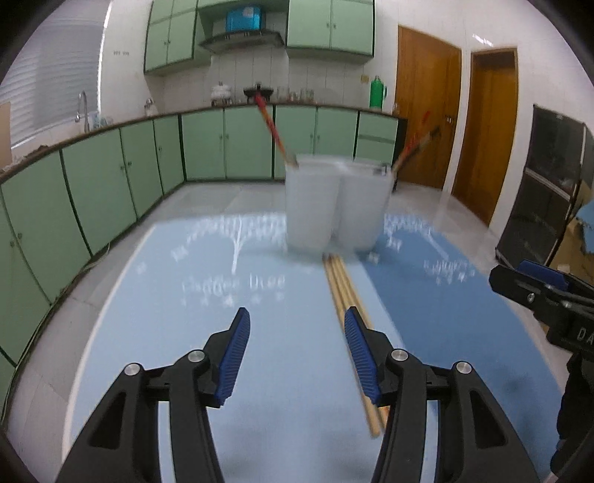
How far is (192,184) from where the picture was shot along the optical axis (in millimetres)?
2108

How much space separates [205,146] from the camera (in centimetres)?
189.8

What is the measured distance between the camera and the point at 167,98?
1973 millimetres

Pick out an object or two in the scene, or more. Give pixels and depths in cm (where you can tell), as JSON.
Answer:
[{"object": "black cabinet", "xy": [549, 193]}, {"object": "white two-compartment holder", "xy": [336, 202], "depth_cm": 29.5}, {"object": "blue table mat", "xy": [185, 334], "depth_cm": 20.3}]

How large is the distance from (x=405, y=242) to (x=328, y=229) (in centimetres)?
15.4

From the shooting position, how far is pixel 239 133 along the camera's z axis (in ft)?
5.99

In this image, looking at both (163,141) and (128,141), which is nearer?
(128,141)

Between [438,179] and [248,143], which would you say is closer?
[248,143]

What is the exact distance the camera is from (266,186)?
2.04 meters

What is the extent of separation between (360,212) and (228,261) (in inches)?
7.68

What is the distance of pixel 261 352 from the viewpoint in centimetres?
19.7

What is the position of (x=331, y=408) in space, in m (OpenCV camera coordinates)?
(0.029, 0.128, 0.154)

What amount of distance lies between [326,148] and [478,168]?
1900 mm

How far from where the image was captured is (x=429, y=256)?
0.34 meters

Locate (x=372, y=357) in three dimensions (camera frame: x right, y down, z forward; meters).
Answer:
(0.029, 0.040, 0.078)

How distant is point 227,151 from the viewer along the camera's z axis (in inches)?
75.79

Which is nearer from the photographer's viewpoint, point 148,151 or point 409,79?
point 148,151

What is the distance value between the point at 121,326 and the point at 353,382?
256 millimetres
